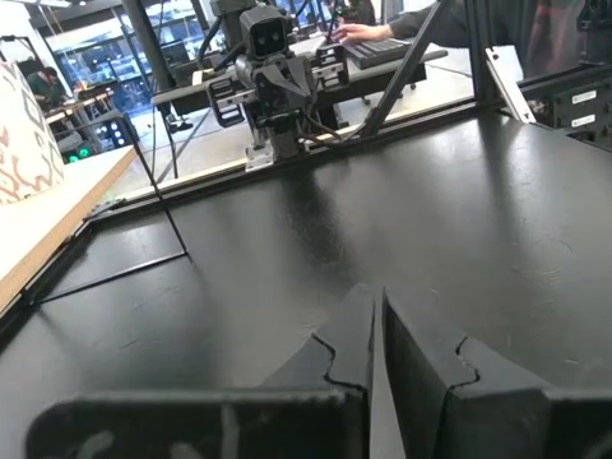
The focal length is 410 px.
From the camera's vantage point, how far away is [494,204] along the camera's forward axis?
1.359 feet

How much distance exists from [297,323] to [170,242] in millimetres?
306

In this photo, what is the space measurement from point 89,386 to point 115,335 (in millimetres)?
66

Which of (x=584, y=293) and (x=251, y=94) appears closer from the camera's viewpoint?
(x=584, y=293)

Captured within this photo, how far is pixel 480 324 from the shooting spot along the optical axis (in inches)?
10.89

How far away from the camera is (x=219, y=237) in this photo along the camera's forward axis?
55.3 centimetres

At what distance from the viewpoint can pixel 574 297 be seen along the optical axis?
26.9 centimetres

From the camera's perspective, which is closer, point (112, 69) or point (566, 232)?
point (566, 232)

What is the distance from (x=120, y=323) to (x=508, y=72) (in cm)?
66.7

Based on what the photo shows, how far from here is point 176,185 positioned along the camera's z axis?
78.2 centimetres

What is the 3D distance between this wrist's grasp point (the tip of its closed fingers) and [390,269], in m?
0.268

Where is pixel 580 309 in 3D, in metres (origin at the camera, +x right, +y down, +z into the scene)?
(0.183, 0.053, 0.258)

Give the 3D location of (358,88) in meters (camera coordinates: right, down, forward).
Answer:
(0.141, -0.372, 1.084)

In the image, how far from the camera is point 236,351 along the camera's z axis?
1.105 feet

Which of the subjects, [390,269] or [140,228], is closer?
[390,269]

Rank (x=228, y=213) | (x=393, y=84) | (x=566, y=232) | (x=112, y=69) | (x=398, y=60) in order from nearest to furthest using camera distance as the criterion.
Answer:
(x=566, y=232) → (x=228, y=213) → (x=393, y=84) → (x=398, y=60) → (x=112, y=69)

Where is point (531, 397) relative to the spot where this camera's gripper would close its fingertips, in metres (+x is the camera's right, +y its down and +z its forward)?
(0.002, -0.004, -0.071)

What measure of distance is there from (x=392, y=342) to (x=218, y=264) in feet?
1.363

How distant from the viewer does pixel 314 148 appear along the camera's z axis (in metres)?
0.750

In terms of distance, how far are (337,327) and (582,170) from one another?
1.503 ft

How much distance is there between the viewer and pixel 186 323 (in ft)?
1.304

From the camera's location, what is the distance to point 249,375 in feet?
1.010

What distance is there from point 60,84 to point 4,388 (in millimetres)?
4979

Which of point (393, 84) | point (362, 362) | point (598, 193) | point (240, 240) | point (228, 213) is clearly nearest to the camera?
point (362, 362)

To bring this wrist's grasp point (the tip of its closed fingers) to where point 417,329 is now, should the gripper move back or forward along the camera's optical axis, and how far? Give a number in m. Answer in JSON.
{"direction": "back", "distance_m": 0.032}

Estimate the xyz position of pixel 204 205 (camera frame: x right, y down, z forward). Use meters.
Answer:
(-0.162, -0.038, 0.683)

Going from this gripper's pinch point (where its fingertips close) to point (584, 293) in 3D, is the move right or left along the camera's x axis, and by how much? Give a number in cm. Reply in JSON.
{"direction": "right", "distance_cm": 17.4}
